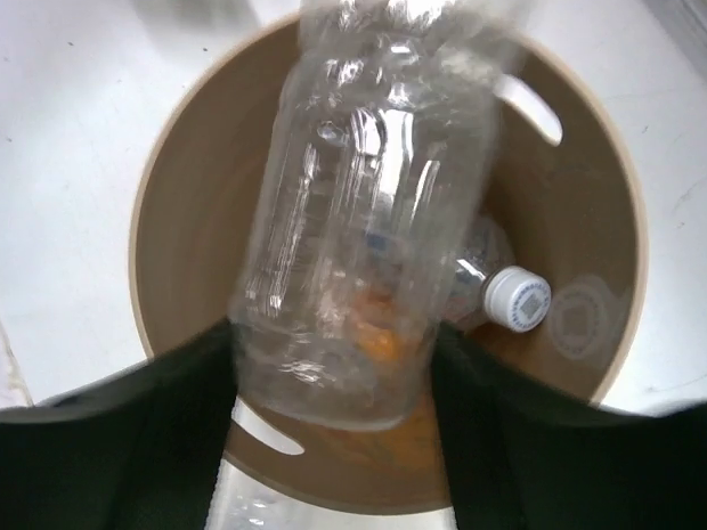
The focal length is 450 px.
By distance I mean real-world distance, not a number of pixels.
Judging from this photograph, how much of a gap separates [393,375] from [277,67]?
146 mm

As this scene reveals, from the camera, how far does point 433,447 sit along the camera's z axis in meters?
0.179

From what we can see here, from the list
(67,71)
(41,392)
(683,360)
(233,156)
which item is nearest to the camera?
(233,156)

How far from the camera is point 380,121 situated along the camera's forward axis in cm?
13.2

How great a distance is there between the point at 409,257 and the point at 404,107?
44 mm

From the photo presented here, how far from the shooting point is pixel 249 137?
0.226 m

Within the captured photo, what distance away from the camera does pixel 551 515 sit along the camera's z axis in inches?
2.40

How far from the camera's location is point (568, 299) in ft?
0.672

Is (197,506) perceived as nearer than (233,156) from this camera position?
Yes

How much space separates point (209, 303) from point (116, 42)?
392 mm

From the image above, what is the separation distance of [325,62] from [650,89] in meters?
0.380

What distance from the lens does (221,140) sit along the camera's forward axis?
0.699 ft

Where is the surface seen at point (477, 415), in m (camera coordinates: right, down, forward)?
(0.025, 0.030, 0.088)

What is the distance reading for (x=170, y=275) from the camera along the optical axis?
0.207 metres

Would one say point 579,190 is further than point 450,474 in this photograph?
Yes

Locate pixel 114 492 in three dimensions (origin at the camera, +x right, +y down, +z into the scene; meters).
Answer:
(-0.038, 0.036, 0.069)

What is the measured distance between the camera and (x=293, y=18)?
0.182 m

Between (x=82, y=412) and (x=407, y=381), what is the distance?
8.6cm

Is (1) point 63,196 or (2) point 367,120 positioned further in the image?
(1) point 63,196

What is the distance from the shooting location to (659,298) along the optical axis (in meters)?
0.371

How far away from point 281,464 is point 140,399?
106 mm

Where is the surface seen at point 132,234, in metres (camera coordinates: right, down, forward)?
(-0.090, -0.012, 0.181)

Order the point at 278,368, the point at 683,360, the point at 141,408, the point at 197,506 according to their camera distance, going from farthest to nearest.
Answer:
the point at 683,360 > the point at 278,368 > the point at 197,506 > the point at 141,408
